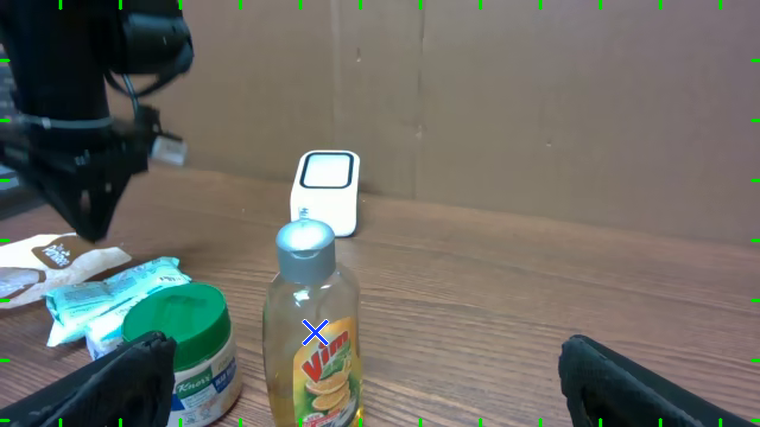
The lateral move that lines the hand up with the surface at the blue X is 0.034 meters left.
